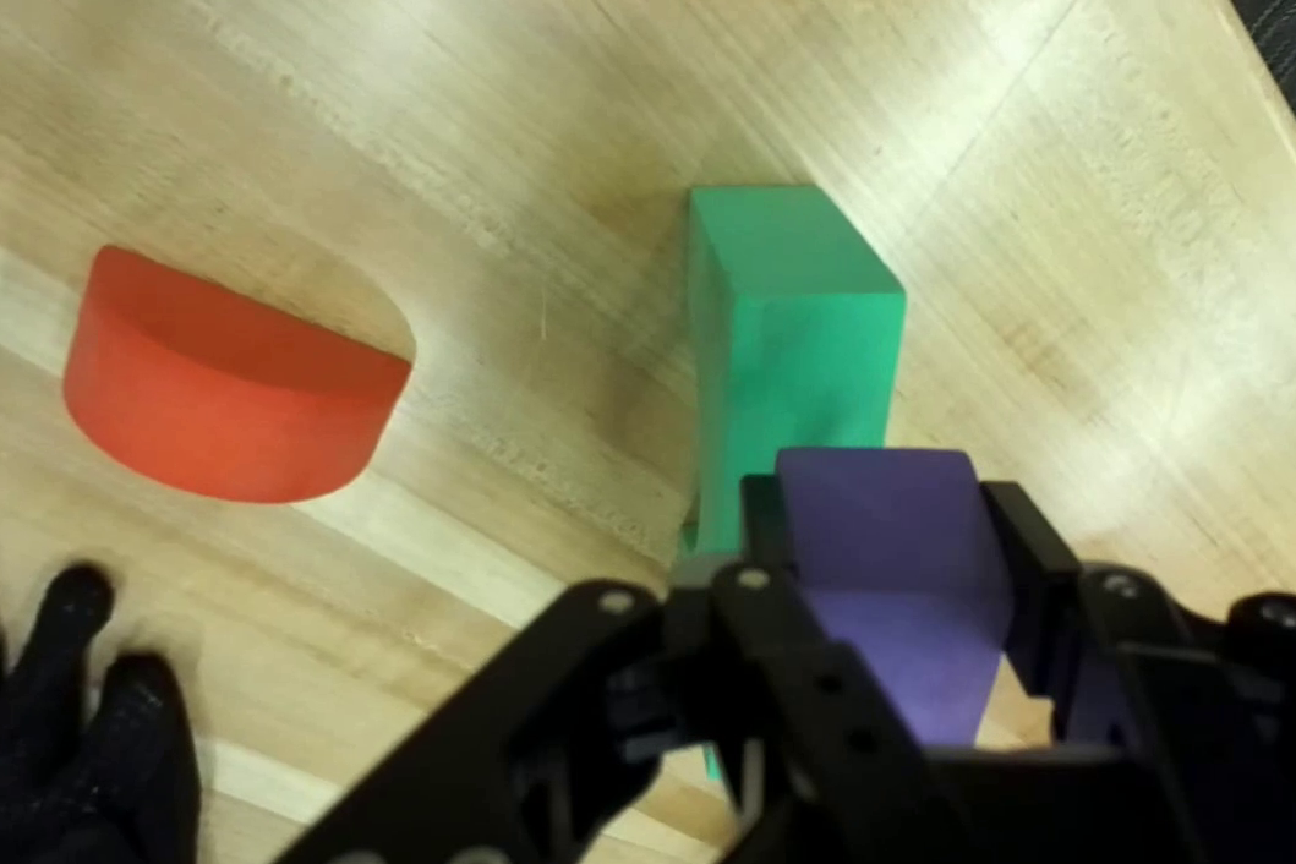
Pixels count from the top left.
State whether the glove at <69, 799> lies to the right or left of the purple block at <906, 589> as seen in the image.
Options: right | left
left

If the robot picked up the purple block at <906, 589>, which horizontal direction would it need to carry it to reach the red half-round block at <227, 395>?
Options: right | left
left

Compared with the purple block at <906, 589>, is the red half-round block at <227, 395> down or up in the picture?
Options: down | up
up

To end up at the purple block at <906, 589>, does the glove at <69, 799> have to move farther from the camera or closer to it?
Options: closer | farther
closer

